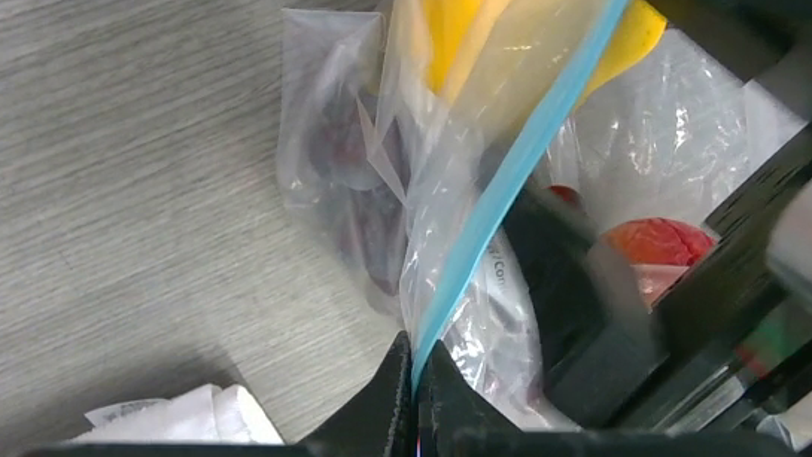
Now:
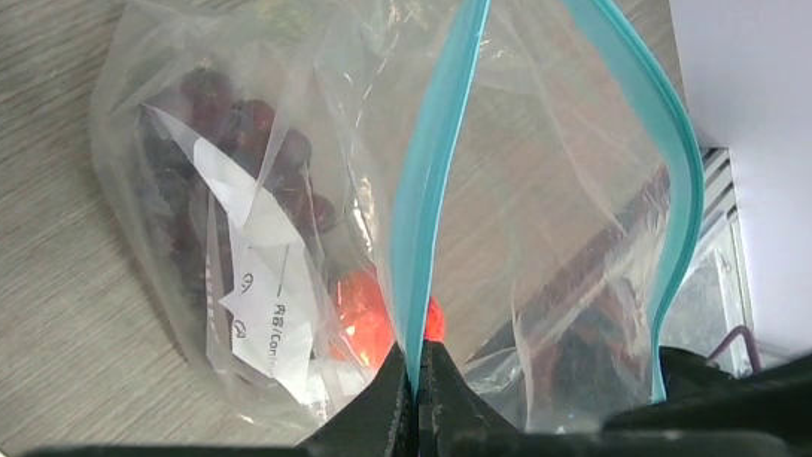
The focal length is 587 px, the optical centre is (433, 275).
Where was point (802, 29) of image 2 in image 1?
out of view
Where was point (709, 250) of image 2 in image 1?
out of view
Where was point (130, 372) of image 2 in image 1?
hidden
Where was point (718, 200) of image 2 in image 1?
out of view
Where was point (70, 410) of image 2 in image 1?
[330, 383]
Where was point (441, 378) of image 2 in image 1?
on the gripper
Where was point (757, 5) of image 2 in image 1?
out of view
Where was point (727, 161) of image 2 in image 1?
out of view
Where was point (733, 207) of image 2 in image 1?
out of view
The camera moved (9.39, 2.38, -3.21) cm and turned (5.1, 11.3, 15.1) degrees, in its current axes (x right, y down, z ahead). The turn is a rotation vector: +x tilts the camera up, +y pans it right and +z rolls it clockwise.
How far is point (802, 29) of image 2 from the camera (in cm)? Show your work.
Same point in image 1: out of view, so can't triangulate
Depth ≈ 50.2 cm
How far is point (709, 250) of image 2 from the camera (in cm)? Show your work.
Same point in image 1: out of view, so can't triangulate
Depth ≈ 63.7 cm
